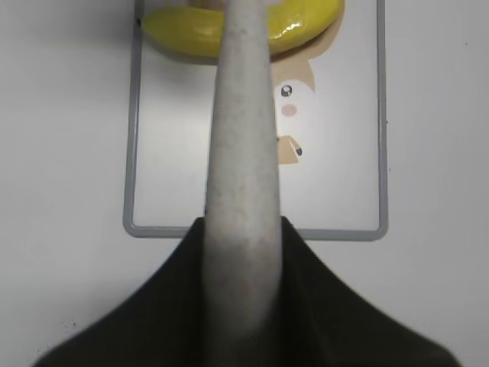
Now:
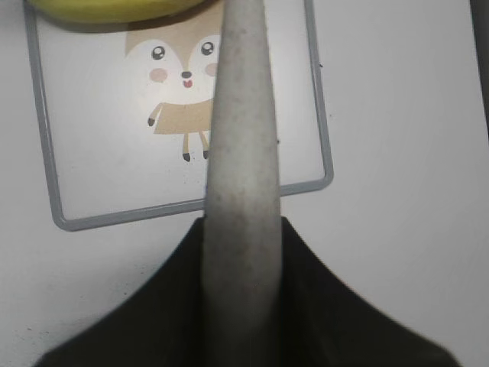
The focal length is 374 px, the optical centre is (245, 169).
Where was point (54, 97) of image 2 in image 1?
[146, 114]
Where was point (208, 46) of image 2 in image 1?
[287, 88]
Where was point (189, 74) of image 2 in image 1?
hidden
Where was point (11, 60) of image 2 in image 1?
[114, 76]
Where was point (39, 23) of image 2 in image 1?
[144, 49]
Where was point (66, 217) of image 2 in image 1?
[134, 222]
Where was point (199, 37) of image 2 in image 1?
[280, 80]
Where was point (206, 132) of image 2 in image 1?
hidden
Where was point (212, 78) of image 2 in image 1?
[287, 119]
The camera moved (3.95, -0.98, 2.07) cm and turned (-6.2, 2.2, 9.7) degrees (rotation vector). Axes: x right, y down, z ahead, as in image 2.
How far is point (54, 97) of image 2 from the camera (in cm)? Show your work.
In image 1: (146, 114)
Lens distortion: small
Without the rotation = (146, 114) rotated by (6.2, -2.2, -9.7) degrees = (117, 91)
Parallax in x = 117 - 54 = 63 px
Pixels from centre = 117 - 245 = -128 px
Depth = (focal length × move right - pixels from centre × move ahead) / parallax = (374 × 3.95 - (-128) × 2.07) / 63 = (1477.3 - (-264.96)) / 63 = 1742.26 / 63 = 27.7 cm
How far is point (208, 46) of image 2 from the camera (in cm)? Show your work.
In image 1: (287, 88)
Lens distortion: small
Without the rotation = (287, 88) rotated by (6.2, -2.2, -9.7) degrees = (256, 40)
Parallax in x = 256 - 208 = 48 px
Pixels from centre = 256 - 245 = 11 px
Depth = (focal length × move right - pixels from centre × move ahead) / parallax = (374 × 3.95 - 11 × 2.07) / 48 = (1477.3 - 22.77) / 48 = 1454.53 / 48 = 30.3 cm
